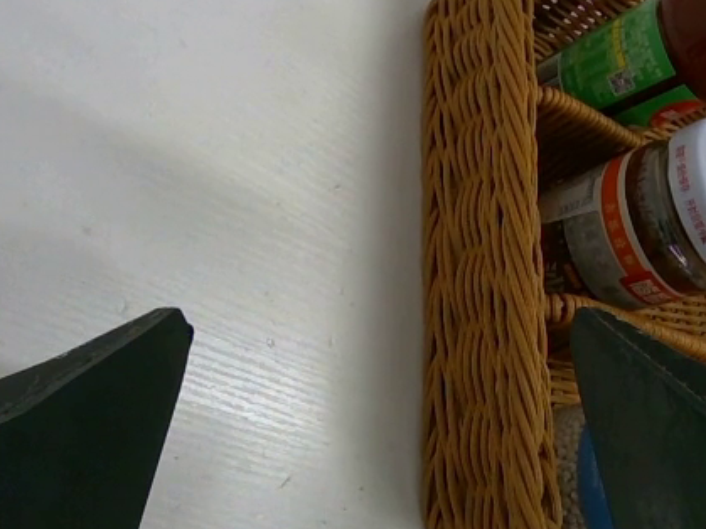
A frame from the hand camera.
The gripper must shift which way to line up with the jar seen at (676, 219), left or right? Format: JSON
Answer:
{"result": "right"}
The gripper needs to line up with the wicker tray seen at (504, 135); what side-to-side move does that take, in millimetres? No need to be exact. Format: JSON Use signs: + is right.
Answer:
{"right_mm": 44}
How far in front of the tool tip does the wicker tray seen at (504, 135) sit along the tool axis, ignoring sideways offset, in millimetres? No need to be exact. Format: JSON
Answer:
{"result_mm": 102}
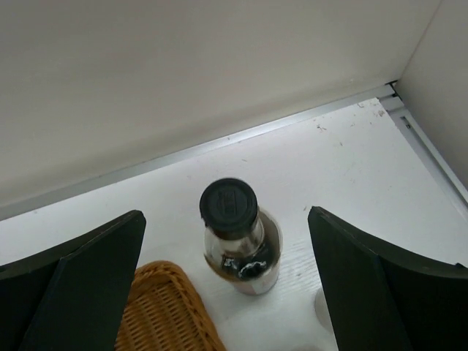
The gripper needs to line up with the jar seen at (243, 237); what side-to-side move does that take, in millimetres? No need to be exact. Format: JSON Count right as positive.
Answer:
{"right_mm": 9}
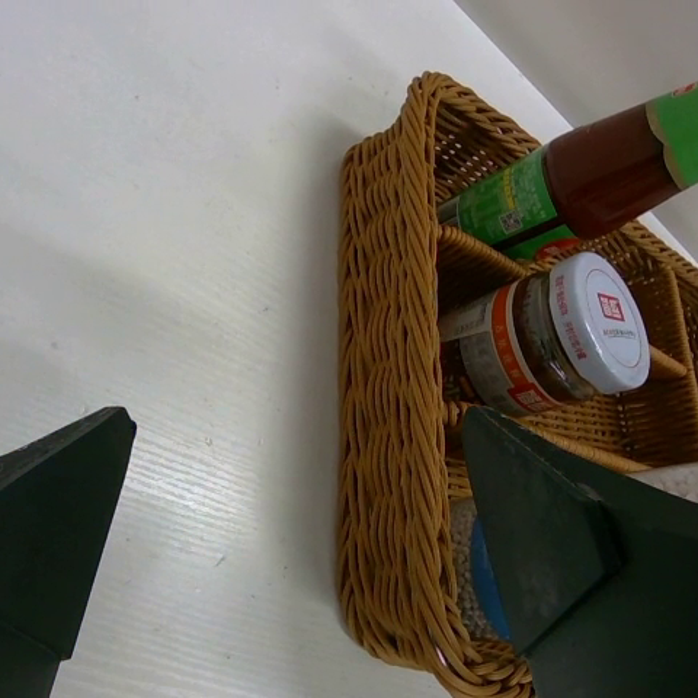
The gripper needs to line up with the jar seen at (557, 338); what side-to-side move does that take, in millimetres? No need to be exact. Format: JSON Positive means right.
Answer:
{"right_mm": 104}
